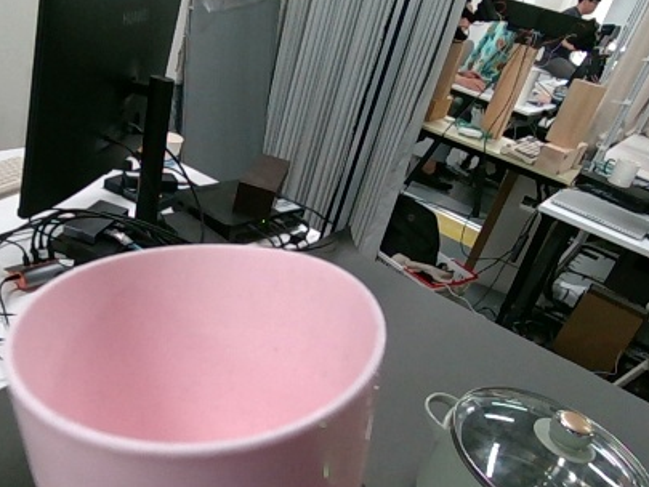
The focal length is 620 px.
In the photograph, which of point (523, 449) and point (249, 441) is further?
point (523, 449)

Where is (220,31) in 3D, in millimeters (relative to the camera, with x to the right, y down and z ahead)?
(-389, -777, 2332)

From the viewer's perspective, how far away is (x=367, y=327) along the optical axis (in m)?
0.118

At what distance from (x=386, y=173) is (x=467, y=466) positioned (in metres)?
1.941

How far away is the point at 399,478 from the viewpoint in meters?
0.806

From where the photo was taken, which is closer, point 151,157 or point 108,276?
point 108,276

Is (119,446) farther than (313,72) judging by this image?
No

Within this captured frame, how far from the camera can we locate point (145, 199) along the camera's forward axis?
109.8 cm

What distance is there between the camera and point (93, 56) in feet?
2.926

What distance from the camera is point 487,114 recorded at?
2.795 metres

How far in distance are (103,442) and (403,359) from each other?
101.5 centimetres

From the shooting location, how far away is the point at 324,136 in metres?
2.642

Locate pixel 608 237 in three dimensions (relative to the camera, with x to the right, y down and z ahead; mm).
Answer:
(913, -12, 2131)

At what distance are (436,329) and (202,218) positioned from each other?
1.662ft

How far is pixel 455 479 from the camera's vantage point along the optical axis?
0.678 m

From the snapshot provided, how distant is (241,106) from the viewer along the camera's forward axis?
2624 mm

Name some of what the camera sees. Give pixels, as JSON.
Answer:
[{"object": "cup", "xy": [204, 442]}]

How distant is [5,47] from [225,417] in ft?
8.708
